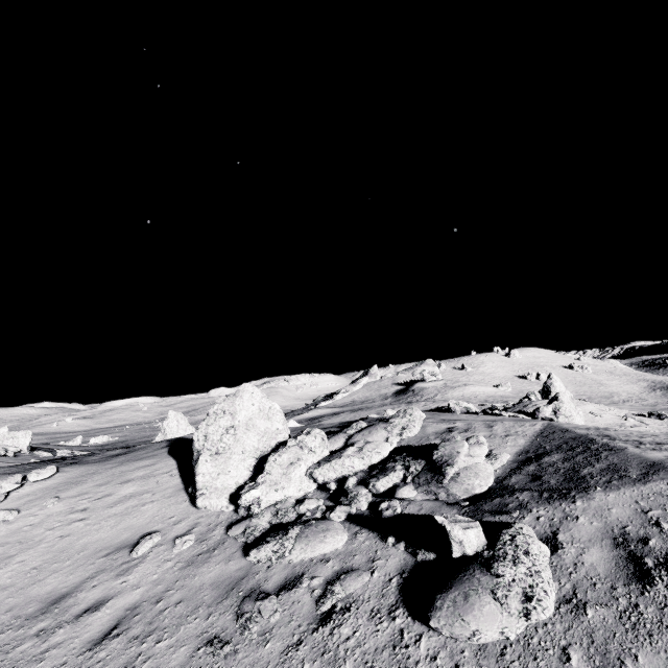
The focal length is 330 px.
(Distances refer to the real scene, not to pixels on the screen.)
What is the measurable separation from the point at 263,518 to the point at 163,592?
2.31 meters

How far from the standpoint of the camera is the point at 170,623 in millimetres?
5672

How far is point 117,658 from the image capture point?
5285 mm

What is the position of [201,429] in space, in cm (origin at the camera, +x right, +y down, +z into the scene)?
(-443, 320, 1120)

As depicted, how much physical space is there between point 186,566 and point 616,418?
32177 millimetres

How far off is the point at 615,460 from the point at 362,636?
5.85m

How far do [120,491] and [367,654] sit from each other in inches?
434

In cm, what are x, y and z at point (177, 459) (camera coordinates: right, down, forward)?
(-643, 519, 1377)

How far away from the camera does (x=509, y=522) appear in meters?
5.62

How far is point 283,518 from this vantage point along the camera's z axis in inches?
307

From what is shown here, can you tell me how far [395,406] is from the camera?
226 ft

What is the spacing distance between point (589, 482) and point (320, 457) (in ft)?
20.5

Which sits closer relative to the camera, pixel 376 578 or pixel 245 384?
pixel 376 578

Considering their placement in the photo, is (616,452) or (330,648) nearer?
(330,648)

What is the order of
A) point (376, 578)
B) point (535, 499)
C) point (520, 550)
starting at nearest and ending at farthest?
1. point (520, 550)
2. point (376, 578)
3. point (535, 499)

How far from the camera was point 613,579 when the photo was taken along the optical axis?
418 centimetres

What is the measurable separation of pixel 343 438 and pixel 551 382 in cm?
3404

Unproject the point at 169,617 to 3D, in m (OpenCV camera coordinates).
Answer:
(-2.87, 4.94, 5.82)

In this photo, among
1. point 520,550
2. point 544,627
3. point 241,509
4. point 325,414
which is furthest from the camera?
point 325,414

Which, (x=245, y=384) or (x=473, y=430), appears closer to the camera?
(x=473, y=430)

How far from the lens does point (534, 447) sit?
895 cm

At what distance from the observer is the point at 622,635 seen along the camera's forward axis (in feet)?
11.8

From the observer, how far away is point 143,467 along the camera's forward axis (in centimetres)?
1364
